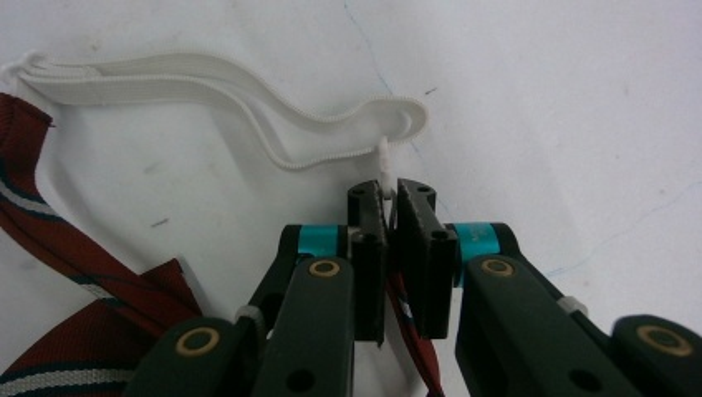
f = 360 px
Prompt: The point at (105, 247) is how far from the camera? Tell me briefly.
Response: Roughly 3.8 in.

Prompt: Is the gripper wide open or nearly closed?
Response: Nearly closed

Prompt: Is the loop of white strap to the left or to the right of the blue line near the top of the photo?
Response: Left

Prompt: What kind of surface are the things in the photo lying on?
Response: They are on a white surface with a few faint blue lines and small dark marks.

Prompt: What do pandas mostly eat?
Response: Bamboo

